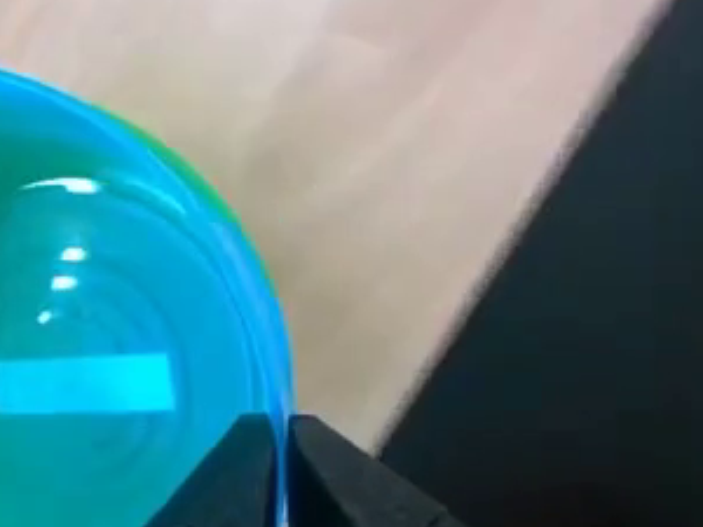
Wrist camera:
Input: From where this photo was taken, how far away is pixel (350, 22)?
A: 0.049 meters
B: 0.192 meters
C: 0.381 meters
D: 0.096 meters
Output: B
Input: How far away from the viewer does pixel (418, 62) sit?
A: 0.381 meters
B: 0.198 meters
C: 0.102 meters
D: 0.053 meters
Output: B
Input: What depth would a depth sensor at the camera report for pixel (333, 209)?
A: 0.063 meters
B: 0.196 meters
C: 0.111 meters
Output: B
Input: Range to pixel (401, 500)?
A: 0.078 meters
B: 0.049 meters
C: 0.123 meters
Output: A
